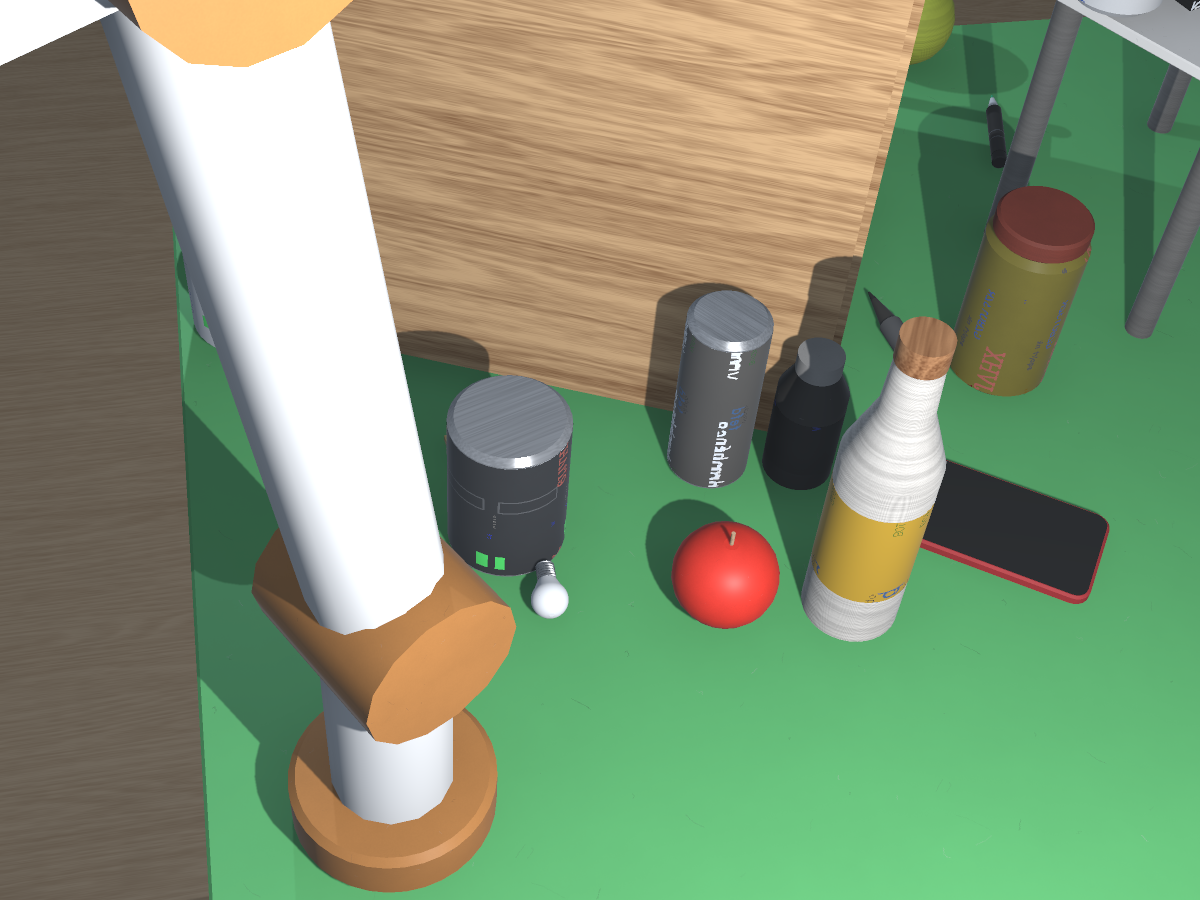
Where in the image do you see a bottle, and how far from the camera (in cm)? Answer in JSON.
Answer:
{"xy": [882, 492], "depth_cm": 89.7}

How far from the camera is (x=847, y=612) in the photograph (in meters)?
0.980

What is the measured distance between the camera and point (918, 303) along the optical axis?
1206 mm

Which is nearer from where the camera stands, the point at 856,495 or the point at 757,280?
the point at 856,495

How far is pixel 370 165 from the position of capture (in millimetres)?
1019

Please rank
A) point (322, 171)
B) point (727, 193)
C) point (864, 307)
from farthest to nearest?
point (864, 307) > point (727, 193) > point (322, 171)

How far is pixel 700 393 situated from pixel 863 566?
0.150 meters

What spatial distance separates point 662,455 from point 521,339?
123 mm

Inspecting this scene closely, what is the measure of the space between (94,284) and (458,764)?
5.816 feet

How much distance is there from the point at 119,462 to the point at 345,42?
140.5cm

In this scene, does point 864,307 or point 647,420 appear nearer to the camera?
point 647,420

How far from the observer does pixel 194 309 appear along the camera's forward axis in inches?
43.86

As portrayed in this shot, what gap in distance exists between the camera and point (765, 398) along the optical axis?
108.9 cm

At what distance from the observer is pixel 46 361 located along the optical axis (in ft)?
7.730

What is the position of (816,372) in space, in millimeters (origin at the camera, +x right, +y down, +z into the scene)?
(133, -48, 1008)

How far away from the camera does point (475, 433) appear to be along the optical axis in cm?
94.5

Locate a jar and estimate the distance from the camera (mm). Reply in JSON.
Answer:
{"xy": [1021, 289], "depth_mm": 1068}

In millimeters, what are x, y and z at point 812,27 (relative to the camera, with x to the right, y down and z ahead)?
(114, -226, 878)

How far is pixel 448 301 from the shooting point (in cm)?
109.0
